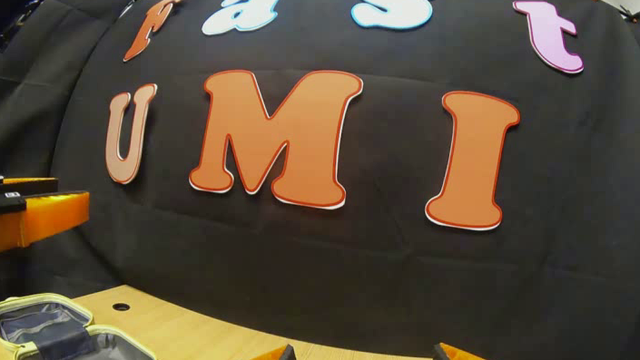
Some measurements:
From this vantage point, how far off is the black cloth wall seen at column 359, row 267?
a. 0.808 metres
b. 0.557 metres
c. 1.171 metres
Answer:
b
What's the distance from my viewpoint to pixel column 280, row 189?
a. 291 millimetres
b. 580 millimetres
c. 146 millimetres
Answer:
b
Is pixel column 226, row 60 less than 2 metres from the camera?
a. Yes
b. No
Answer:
a
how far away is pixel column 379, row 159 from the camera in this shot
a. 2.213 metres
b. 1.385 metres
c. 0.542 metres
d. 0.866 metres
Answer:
c
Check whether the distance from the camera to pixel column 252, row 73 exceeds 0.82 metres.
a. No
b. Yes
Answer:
a
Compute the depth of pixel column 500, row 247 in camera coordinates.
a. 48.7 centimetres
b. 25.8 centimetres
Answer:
a
